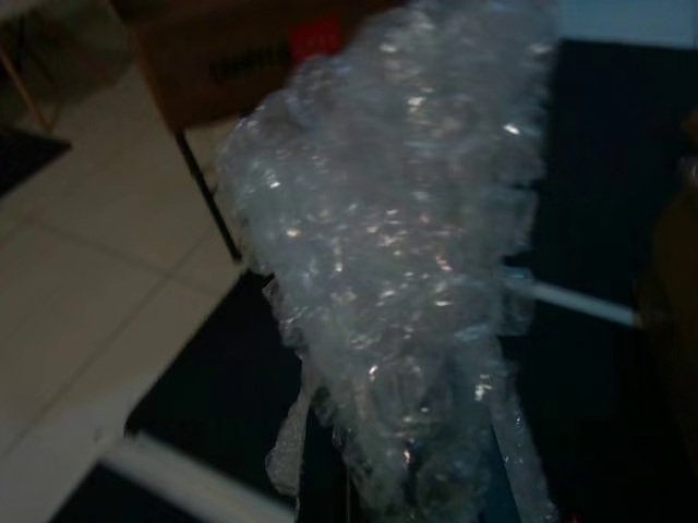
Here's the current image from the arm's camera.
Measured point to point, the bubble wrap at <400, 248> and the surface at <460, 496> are 0.040 metres apart.
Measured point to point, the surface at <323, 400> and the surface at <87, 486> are 0.895 metres apart.
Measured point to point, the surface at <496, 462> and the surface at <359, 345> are 0.029 metres apart.
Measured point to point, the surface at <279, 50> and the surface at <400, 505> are 0.770 metres apart.
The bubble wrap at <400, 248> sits 0.076 metres from the camera.
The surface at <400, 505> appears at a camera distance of 0.069 metres.
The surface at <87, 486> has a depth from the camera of 0.761 metres.
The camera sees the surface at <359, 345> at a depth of 0.072 metres.
